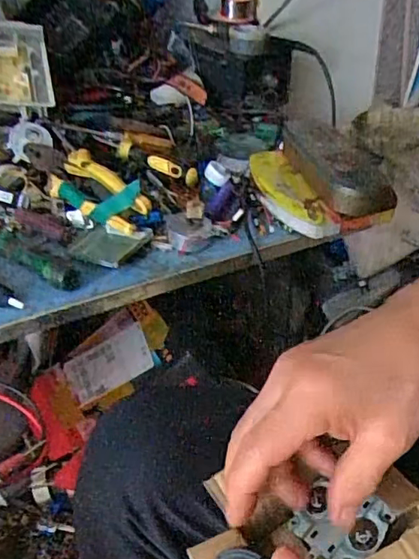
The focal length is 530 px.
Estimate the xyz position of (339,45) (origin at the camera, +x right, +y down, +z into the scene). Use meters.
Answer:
(0.246, -0.410, 1.058)

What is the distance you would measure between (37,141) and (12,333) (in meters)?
0.276

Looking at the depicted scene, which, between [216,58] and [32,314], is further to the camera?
[216,58]

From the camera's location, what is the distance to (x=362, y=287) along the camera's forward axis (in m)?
1.002

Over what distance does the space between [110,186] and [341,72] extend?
670 millimetres

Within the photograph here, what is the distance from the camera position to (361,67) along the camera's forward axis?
1.134m

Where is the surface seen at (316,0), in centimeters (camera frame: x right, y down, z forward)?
(17.7, -42.2, 93.5)

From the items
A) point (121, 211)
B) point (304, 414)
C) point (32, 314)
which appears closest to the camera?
point (304, 414)

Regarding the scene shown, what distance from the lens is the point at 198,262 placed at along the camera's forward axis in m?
0.609

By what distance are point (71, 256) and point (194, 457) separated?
0.298m

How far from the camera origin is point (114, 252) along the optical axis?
614 millimetres

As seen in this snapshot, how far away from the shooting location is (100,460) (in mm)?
707

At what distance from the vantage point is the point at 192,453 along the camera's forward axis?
2.277 ft

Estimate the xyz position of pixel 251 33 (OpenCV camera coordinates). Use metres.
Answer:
(0.066, -0.322, 0.814)

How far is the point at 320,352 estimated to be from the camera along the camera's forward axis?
0.267 meters

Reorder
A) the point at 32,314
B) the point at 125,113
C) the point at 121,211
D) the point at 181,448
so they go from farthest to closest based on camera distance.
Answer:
the point at 125,113 → the point at 181,448 → the point at 121,211 → the point at 32,314

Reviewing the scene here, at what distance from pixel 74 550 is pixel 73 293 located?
0.371 metres

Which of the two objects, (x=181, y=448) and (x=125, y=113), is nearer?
(x=181, y=448)

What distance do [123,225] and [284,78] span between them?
0.429 meters

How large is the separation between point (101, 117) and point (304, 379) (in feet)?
1.961

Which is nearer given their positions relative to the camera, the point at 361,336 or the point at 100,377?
the point at 361,336

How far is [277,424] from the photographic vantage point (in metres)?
0.251

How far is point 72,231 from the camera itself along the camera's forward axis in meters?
0.646
